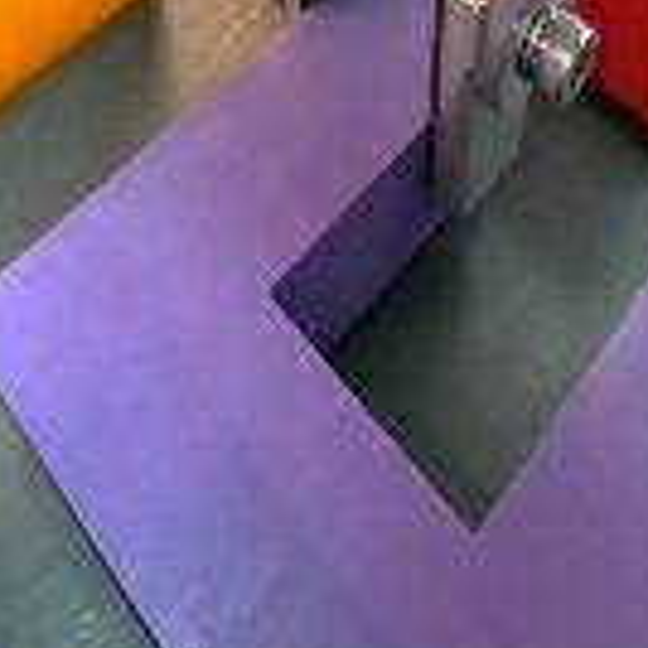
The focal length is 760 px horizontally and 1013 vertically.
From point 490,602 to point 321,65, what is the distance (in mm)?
80

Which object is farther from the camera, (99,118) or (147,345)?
(99,118)

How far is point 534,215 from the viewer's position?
161mm

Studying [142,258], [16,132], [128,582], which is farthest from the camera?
[16,132]

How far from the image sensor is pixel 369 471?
0.109m

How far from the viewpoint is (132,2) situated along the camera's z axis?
0.181 metres

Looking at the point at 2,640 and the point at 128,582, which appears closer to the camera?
the point at 128,582

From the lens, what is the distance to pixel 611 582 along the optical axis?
0.104 metres

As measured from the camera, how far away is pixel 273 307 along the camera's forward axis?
121 mm

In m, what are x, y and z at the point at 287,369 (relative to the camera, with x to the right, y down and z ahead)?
(-0.005, 0.005, 0.116)

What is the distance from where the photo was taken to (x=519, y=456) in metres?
0.140

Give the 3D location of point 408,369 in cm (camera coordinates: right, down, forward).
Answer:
(1.6, 0.6, 14.6)

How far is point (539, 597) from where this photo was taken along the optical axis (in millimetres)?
103

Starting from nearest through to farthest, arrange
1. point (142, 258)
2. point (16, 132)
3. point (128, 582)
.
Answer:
point (128, 582)
point (142, 258)
point (16, 132)

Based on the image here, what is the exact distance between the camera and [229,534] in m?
0.106

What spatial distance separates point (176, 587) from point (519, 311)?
0.081 meters

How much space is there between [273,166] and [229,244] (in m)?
0.015

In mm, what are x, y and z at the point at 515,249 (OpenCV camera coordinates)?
(40, -12, 157)

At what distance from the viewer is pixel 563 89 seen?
4.70 inches

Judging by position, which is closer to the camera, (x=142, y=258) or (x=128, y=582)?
(x=128, y=582)

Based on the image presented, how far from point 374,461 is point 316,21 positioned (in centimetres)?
7.2

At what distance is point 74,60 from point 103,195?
5.7 centimetres

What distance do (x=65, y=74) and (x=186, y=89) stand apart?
2.8cm
